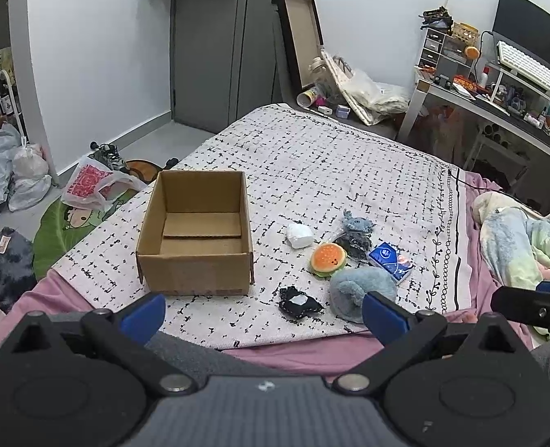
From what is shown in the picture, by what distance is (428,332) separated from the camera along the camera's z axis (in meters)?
0.08

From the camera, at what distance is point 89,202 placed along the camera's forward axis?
1.11 meters

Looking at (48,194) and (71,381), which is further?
(48,194)

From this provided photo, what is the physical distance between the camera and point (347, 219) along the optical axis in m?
0.58

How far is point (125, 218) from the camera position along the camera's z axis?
0.52m

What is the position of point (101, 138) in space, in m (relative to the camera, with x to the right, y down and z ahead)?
(-0.929, -0.457, 1.397)

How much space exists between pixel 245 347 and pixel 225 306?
2.83 inches

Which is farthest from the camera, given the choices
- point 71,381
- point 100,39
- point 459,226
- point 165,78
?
point 165,78

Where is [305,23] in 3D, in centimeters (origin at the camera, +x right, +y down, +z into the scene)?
(13.8, -85.2, 109.2)

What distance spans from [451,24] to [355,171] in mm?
838

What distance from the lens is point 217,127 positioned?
5.839ft

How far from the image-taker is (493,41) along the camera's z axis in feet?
2.74

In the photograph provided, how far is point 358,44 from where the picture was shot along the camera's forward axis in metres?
1.17

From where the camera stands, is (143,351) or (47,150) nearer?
(143,351)

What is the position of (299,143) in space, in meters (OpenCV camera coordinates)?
(0.068, -0.217, 0.810)

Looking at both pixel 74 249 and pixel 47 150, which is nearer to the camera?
pixel 74 249

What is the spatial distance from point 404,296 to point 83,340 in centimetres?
47.5

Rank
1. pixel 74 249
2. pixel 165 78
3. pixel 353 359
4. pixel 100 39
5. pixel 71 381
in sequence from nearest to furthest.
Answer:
1. pixel 71 381
2. pixel 353 359
3. pixel 74 249
4. pixel 100 39
5. pixel 165 78

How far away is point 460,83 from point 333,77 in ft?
1.69

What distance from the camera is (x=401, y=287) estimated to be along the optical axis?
469 mm

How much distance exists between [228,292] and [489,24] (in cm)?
139.7

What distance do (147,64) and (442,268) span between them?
1728 mm

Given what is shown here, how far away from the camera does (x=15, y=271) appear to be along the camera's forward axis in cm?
83.5
